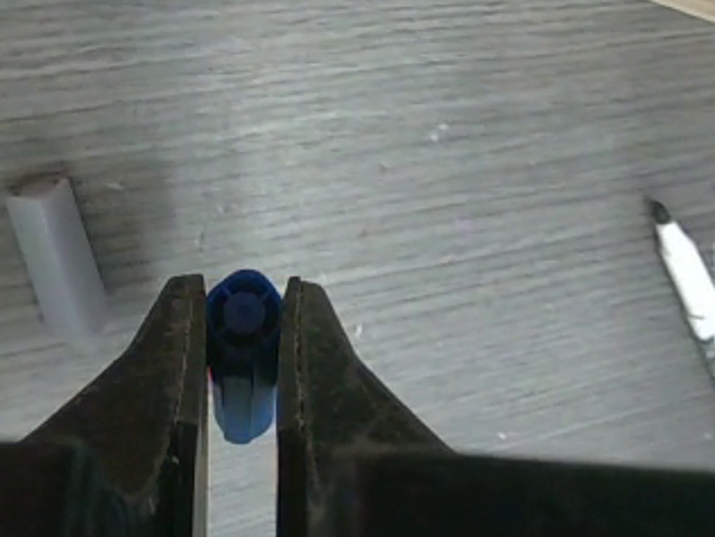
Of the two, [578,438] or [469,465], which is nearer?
[469,465]

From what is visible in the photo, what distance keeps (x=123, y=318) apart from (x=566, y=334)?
11.3cm

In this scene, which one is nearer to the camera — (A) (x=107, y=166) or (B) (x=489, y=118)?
(A) (x=107, y=166)

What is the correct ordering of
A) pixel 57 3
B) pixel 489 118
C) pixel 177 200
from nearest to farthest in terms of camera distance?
pixel 57 3, pixel 177 200, pixel 489 118

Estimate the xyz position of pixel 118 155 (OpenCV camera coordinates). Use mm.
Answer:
(-46, -22, 168)

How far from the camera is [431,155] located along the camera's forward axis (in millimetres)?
198

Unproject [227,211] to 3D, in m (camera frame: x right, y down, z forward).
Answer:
(-0.027, -0.012, 0.181)

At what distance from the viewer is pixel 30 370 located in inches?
6.80

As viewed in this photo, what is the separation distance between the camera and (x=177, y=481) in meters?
0.068

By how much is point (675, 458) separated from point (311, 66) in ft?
0.516

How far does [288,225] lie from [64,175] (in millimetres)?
48

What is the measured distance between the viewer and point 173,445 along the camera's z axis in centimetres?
8.1

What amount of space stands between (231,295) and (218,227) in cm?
5.2

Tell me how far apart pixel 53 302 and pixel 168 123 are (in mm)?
41

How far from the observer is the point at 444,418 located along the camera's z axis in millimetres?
222

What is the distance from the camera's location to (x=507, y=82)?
202 millimetres

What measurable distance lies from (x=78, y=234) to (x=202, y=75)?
3.9 centimetres

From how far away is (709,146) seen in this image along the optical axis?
0.233 m

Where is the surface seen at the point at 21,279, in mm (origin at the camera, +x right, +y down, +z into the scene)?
(-65, 2, 167)

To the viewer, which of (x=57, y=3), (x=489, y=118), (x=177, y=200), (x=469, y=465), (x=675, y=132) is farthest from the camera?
(x=675, y=132)

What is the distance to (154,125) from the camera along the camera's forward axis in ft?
0.555

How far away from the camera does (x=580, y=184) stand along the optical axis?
0.219 metres

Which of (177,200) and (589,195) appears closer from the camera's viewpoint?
(177,200)
